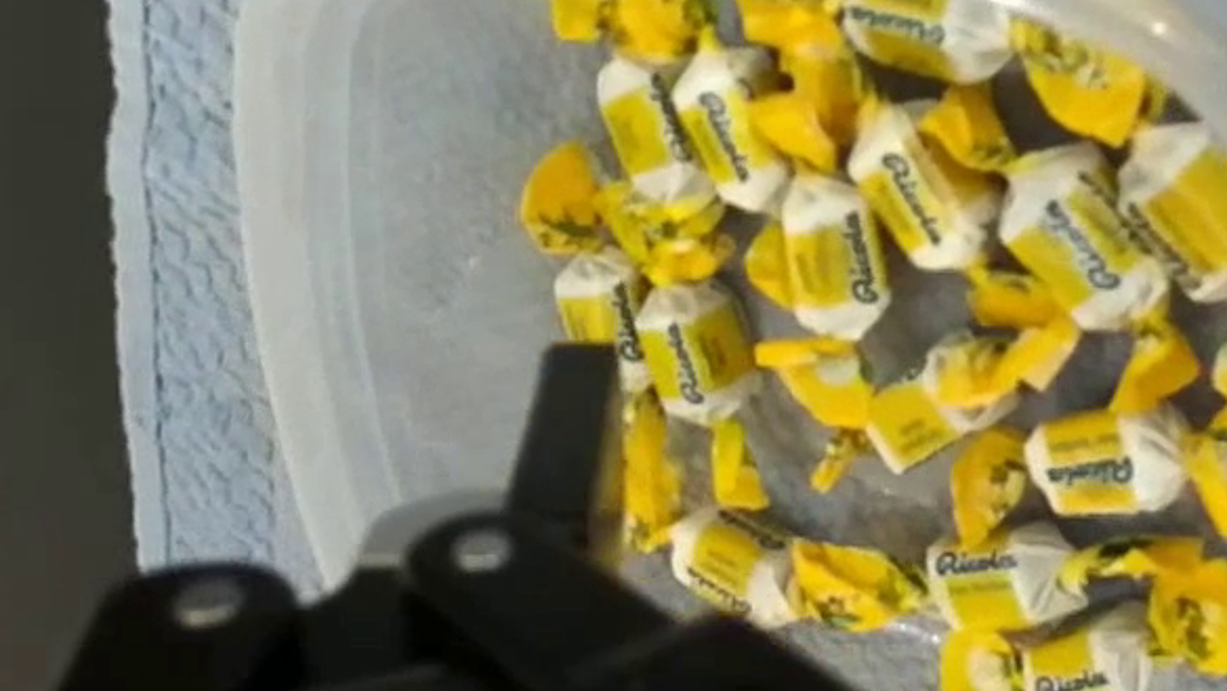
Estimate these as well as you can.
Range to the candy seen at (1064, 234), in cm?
20.7 cm.
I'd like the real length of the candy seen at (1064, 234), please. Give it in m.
0.026 m.
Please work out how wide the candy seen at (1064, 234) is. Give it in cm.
1.4 cm.
